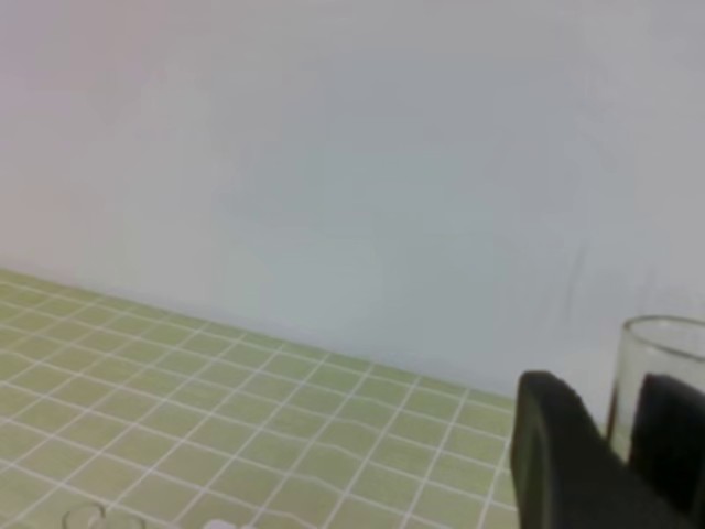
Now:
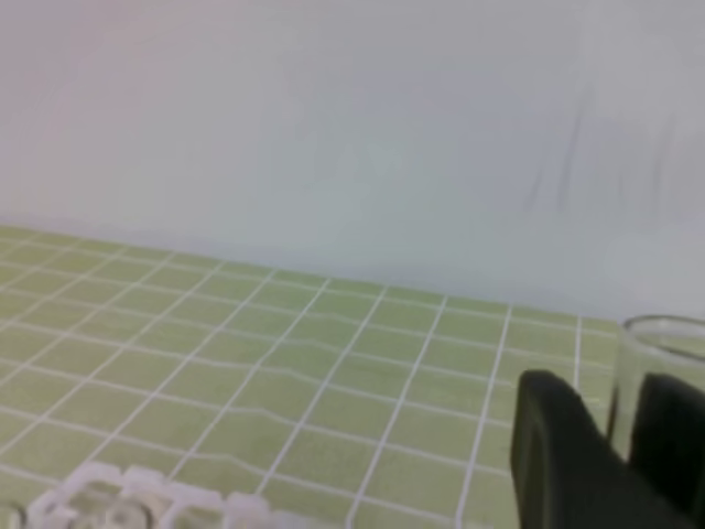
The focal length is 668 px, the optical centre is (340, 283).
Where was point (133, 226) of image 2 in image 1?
[213, 307]
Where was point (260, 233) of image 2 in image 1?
[317, 322]
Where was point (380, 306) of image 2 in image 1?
[412, 394]
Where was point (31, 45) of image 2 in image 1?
[147, 162]
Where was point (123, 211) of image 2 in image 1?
[206, 294]
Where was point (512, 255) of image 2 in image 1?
[523, 361]
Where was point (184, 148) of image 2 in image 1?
[262, 251]
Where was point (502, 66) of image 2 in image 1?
[520, 218]
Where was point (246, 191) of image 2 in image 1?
[308, 289]
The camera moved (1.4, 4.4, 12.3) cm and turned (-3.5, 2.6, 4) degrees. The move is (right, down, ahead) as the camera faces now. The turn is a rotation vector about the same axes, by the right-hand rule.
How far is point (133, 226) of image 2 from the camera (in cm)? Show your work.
Match in image 1: (213, 307)
Lens distortion: small
Corrected for the turn = (213, 307) rotated by (3.5, -2.6, -4) degrees = (182, 276)
Shift in y = 276 - 226 = 50 px
Pixels from centre = 276 - 283 = -7 px
Depth = (focal length × move down - pixels from centre × move ahead) / shift = (668 × 4.4 - (-7) × 12.3) / 50 = (2939.2 - (-86.1)) / 50 = 3025.3 / 50 = 60.5 cm
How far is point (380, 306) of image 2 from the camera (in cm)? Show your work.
Match in image 1: (412, 394)
Lens distortion: small
Corrected for the turn = (412, 394) rotated by (3.5, -2.6, -4) degrees = (387, 348)
Shift in y = 348 - 306 = 42 px
Pixels from centre = 348 - 283 = 65 px
Depth = (focal length × move down - pixels from centre × move ahead) / shift = (668 × 4.4 - 65 × 12.3) / 42 = (2939.2 - 799.5) / 42 = 2139.7 / 42 = 50.9 cm
